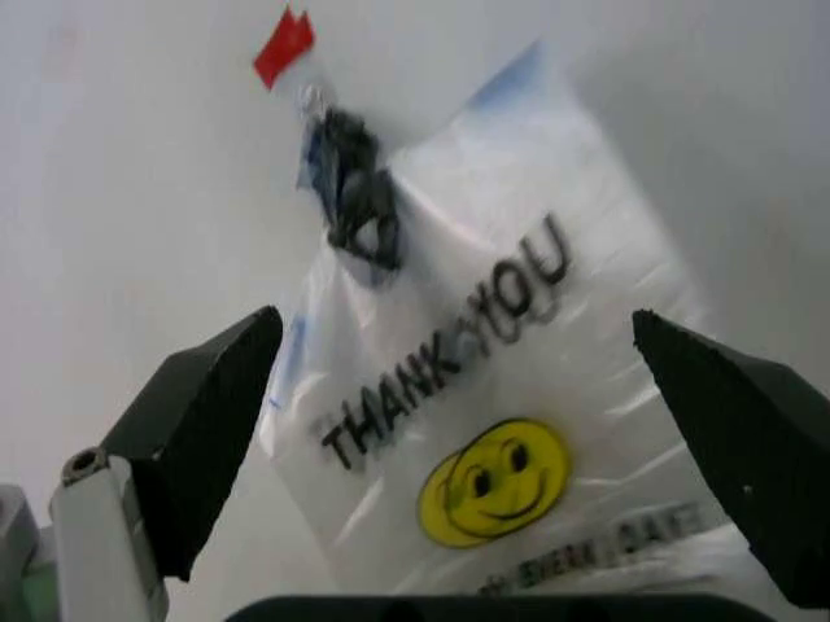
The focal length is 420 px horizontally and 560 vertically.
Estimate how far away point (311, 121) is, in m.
0.36
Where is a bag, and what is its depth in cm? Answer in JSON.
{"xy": [468, 433], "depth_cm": 32.5}
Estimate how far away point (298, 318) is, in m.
0.40
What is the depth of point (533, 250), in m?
0.27
